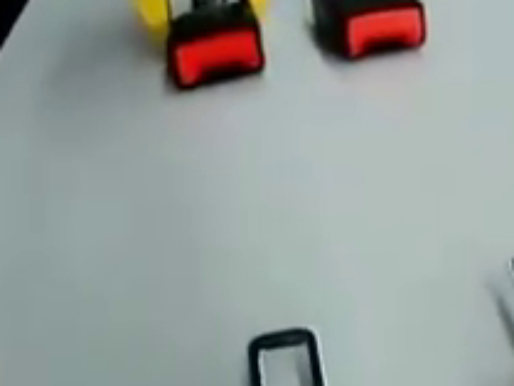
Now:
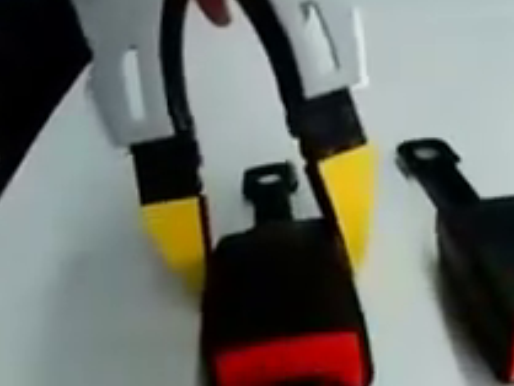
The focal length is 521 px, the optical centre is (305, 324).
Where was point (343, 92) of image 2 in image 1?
out of view
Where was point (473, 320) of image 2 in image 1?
[331, 37]
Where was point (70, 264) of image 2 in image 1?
[69, 60]
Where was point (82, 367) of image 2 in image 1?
[86, 97]
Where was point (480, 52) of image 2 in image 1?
out of view
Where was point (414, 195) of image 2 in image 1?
out of view
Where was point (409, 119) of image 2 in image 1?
out of view
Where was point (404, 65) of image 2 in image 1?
out of view
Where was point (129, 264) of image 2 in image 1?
[112, 50]
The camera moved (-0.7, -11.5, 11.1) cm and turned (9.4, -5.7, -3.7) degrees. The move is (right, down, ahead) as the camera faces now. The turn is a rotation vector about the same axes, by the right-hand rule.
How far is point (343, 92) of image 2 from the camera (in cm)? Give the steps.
In image 1: out of view, so can't triangulate
Depth ≈ 17.3 cm
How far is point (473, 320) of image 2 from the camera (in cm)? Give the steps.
In image 1: (331, 37)
Lens distortion: too large to triangulate
Depth ≈ 17.2 cm
